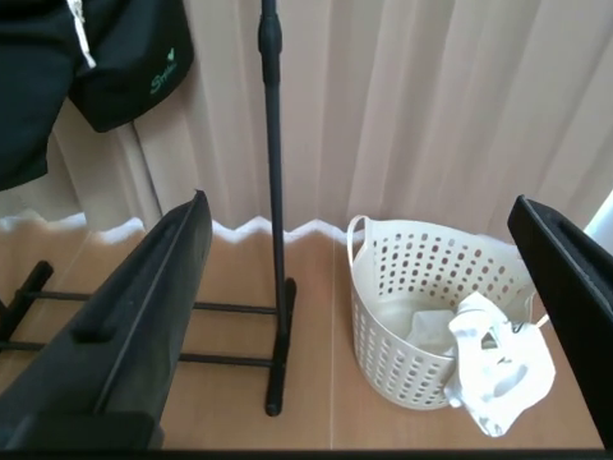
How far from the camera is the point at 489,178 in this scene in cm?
125.1

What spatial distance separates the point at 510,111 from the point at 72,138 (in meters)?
1.232

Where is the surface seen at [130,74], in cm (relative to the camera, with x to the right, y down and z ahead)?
(-31.1, -27.6, 74.6)

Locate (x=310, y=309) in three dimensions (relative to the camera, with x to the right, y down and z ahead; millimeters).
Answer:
(14, 242, 1249)

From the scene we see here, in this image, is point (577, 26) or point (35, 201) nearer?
point (577, 26)

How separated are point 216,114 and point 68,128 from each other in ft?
1.388

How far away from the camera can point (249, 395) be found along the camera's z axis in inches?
41.43

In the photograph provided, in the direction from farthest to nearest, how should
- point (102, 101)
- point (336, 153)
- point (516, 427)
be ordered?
point (336, 153) → point (516, 427) → point (102, 101)

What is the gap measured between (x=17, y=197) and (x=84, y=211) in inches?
9.61

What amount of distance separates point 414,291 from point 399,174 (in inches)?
14.35

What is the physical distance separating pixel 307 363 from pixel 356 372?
13.6 cm

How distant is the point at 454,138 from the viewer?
45.78 inches

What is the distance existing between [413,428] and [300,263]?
0.612 m

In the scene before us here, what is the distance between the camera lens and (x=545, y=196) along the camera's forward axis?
1278mm

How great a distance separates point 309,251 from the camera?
142.7 centimetres

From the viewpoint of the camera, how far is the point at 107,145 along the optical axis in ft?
4.051

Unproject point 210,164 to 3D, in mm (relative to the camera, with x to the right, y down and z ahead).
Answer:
(-291, -199, 1268)

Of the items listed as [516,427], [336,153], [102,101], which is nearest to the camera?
[102,101]

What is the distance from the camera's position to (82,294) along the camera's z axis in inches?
49.33

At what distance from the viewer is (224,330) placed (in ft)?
3.913

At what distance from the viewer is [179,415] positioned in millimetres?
1012

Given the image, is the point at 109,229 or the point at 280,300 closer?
the point at 280,300

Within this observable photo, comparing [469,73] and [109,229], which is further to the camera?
[109,229]
